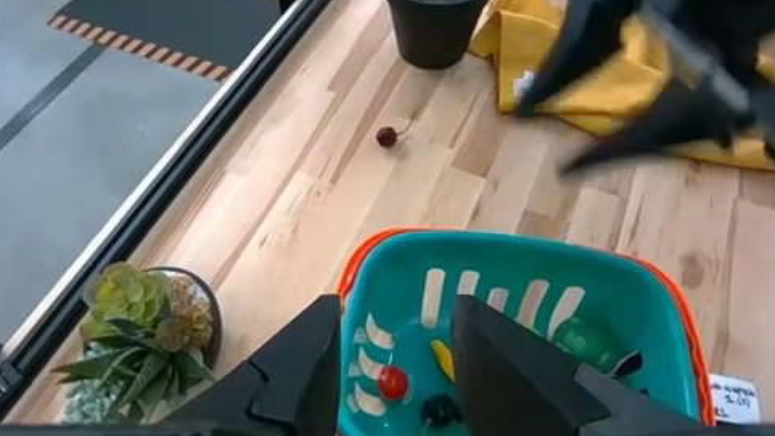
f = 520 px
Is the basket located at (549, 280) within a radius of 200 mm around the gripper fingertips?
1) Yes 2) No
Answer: 2) No
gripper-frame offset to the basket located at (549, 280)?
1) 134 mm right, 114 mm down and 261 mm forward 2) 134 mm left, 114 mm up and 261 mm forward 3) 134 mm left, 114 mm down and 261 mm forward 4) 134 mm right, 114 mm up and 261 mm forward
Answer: 1) 134 mm right, 114 mm down and 261 mm forward
